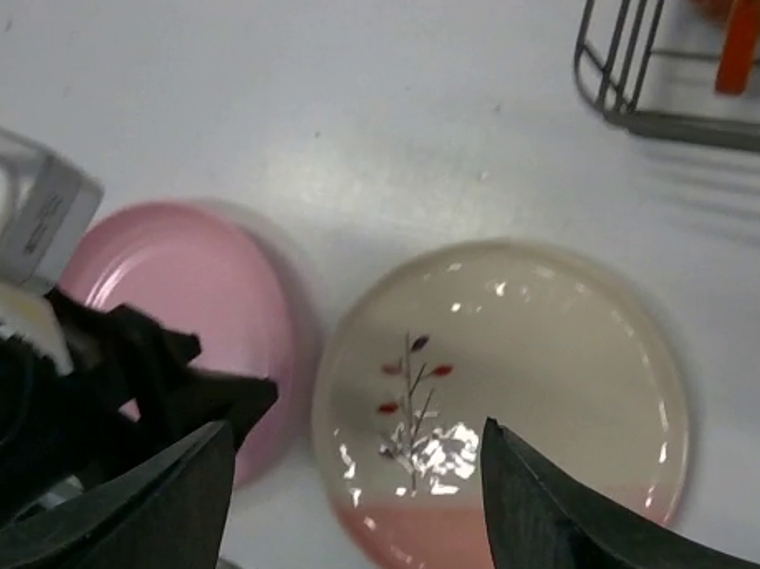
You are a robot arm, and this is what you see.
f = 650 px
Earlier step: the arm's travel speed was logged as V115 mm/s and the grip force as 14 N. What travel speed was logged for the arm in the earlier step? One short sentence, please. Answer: The arm's travel speed was logged as V115 mm/s.
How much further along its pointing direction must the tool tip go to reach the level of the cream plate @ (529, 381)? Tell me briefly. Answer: About 5.5in, forward only.
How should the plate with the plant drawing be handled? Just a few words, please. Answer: Grip the rim gently, keep level
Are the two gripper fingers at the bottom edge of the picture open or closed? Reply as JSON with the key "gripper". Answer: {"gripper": "open"}
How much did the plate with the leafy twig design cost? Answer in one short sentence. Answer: I can't tell its price from a photo.
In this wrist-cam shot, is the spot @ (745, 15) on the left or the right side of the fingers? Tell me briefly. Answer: Pretty sure it's right.
